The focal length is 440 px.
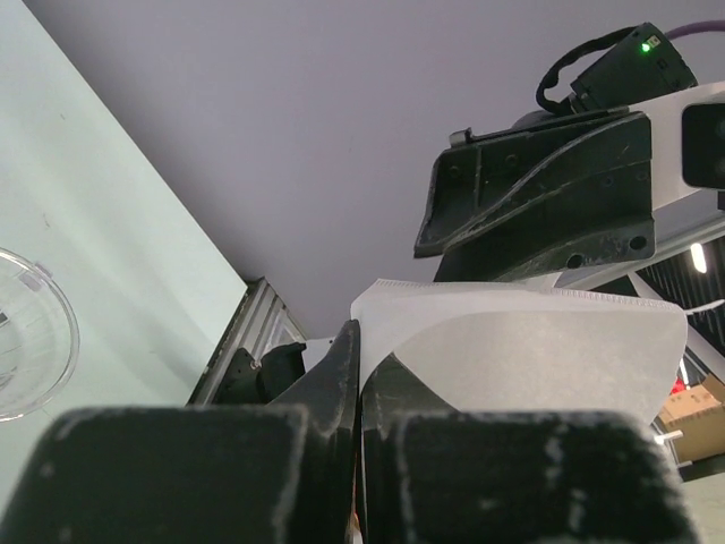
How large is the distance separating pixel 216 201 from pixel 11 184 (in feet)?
1.204

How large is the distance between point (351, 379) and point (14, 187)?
1.864 feet

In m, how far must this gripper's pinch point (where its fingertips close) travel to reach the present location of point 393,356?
0.042

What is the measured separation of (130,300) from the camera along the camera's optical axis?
57.2 centimetres

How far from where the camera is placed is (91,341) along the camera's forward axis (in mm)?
493

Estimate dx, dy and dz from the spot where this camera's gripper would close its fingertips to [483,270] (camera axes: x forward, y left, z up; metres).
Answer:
(0.063, -0.058, 0.020)

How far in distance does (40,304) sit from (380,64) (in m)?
0.594

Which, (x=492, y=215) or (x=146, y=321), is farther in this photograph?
(x=146, y=321)

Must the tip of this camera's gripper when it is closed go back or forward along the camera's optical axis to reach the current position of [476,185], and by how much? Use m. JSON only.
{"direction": "forward", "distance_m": 0.075}

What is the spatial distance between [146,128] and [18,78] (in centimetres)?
22.0

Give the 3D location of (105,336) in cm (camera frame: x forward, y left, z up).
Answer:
(51.5, 30.6, -7.1)

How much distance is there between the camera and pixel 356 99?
734mm

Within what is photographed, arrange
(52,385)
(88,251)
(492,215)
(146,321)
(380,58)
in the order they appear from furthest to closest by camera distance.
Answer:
(380,58) → (146,321) → (88,251) → (52,385) → (492,215)

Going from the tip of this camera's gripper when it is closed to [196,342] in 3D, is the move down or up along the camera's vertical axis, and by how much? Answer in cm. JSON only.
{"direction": "down", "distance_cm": 8.2}

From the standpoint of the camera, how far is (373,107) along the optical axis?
735 mm

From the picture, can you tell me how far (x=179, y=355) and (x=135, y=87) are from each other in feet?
1.539

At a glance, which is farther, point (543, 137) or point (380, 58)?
point (380, 58)

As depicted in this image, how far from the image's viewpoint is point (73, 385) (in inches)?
17.80

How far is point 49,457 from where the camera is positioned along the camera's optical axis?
3.2 centimetres

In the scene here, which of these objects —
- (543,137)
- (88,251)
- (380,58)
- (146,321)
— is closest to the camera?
(543,137)

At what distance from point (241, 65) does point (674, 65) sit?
64.9 centimetres

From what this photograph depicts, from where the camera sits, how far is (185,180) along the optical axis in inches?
32.20

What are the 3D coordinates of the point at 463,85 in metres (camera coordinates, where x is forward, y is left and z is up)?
(0.698, -0.154, 0.301)

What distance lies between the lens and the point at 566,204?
216 millimetres

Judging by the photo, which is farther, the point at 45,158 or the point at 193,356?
the point at 193,356

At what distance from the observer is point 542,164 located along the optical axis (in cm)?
20.5

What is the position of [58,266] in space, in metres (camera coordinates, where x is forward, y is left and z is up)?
(0.496, 0.349, 0.010)
